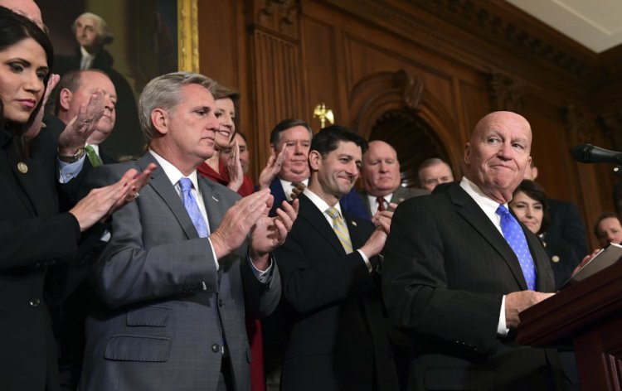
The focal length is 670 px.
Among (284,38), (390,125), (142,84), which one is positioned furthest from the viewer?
(390,125)

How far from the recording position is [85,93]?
10.1ft

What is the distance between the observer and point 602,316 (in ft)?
4.59

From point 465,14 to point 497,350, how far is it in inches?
253

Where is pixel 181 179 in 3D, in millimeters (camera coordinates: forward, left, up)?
(2373, 460, 57)

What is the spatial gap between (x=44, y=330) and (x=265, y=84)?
4065mm

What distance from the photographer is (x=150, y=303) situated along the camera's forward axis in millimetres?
2064

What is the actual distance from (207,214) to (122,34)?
2804 mm

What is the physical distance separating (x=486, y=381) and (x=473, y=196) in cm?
72

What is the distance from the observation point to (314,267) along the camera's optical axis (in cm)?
271

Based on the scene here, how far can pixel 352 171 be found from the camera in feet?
10.8

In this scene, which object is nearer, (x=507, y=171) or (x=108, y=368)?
(x=108, y=368)

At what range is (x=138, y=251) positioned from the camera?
2020 mm

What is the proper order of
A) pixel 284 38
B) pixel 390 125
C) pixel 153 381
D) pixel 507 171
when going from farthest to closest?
pixel 390 125, pixel 284 38, pixel 507 171, pixel 153 381

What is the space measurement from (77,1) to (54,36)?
1.07 ft

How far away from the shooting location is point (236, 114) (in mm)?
3580

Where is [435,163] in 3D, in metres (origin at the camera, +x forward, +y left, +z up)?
(4.78, -0.89, 0.23)

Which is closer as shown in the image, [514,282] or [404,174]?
[514,282]

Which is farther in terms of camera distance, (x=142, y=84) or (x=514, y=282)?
(x=142, y=84)

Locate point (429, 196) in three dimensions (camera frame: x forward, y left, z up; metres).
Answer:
(2.36, -0.42, 0.00)

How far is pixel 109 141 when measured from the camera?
4.40 meters

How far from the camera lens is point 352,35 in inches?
259

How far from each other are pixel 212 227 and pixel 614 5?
24.8 feet
